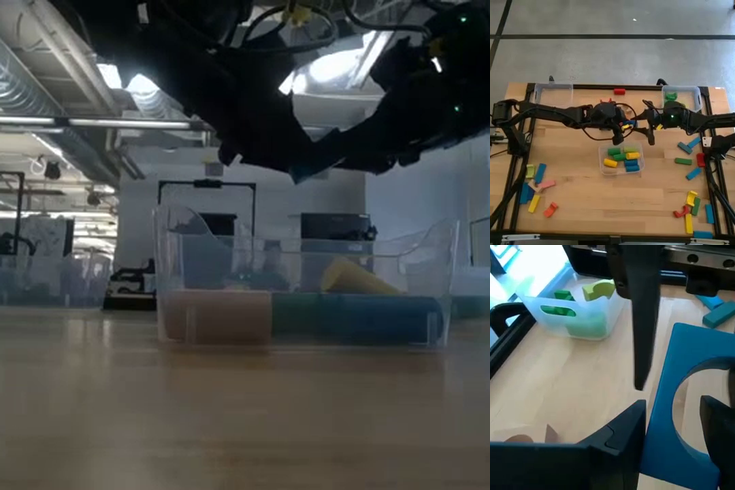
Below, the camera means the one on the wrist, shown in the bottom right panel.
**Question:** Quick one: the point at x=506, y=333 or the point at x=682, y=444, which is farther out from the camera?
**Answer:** the point at x=506, y=333

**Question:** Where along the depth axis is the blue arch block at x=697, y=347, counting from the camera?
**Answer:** approx. 8.5 cm

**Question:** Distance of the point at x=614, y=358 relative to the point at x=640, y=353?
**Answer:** approx. 24.7 cm

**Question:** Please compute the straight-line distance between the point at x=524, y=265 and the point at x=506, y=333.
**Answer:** approx. 252.7 cm

